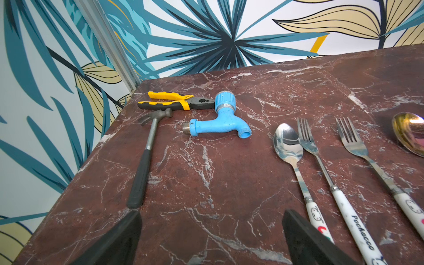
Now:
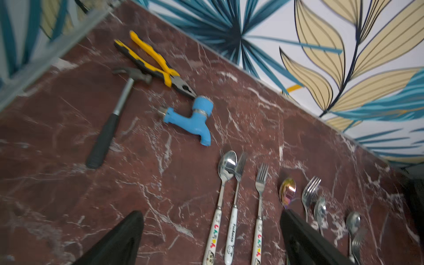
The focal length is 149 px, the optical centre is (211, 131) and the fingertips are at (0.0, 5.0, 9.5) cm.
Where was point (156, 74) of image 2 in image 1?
[173, 105]
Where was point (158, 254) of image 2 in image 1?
out of view
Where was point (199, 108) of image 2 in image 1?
[220, 103]
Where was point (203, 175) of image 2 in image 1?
[261, 169]
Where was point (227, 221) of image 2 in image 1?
[339, 218]
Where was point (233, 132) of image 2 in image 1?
[274, 111]
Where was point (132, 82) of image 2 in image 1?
[156, 121]
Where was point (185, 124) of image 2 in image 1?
[213, 126]
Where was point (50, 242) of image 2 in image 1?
out of view
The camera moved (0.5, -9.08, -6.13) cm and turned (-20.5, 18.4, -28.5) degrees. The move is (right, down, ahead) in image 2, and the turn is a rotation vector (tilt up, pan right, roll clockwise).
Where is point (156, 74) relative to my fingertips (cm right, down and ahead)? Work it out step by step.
Same point in image 1: (173, 105)
Lens distortion: small
With the camera's turn undone = (173, 105) rotated by (20.5, -18.4, 28.5) degrees = (145, 1)
Shift in y = 1 − 74 = -73 px
Pixels from centre = 1 − 131 = -130 px
Depth = (focal length × move down − pixels from centre × move ahead) / shift = (149 × (-9.08) − (-130) × (-6.13)) / (-73) = (-1352.92 − 796.9) / (-73) = -2149.82 / (-73) = 29.4 cm
Right of the camera ≈ -11.1 cm
Down from the camera ≈ -10.7 cm
Offset = (right, down, depth) − fingertips = (-11.1, -10.7, 29.4) − (0.0, 5.0, 9.5) = (-11.1, -15.7, 19.9) cm
Would closing now pinch that exact spot? no
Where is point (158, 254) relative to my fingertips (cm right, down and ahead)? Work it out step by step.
Same point in image 1: out of view, so can't triangulate
Estimated depth ≈ 21.4 cm
Right of the camera ≈ -7.7 cm
Down from the camera ≈ 16.6 cm
Offset = (right, down, depth) − fingertips = (-7.7, 16.6, 21.4) − (0.0, 5.0, 9.5) = (-7.7, 11.6, 11.9) cm
Would closing now pinch that exact spot? no
